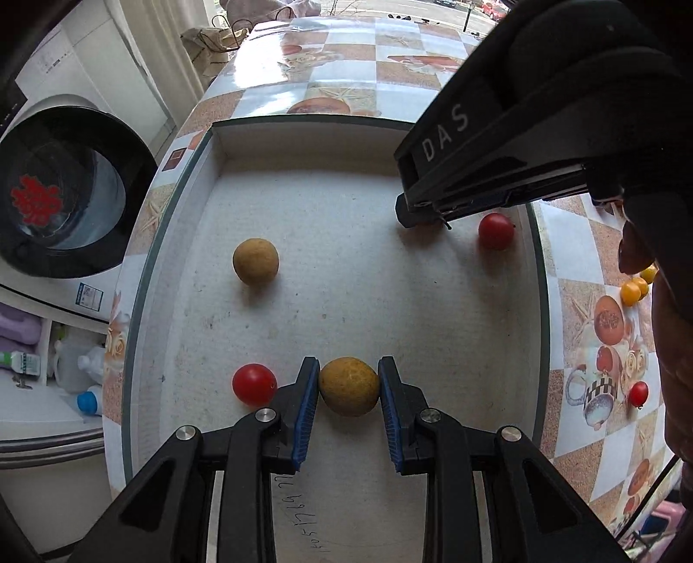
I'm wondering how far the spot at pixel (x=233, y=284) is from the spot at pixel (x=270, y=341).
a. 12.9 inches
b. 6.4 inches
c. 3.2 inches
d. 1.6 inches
d. 1.6 inches
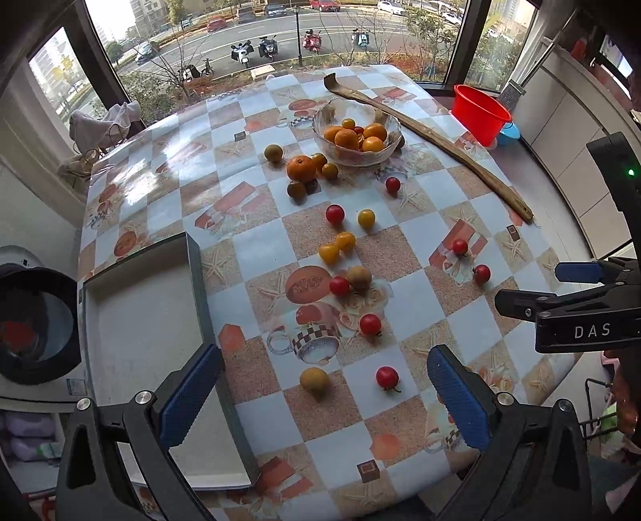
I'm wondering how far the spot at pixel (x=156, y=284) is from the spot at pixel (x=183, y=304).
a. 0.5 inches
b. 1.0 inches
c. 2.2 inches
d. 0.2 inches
c. 2.2 inches
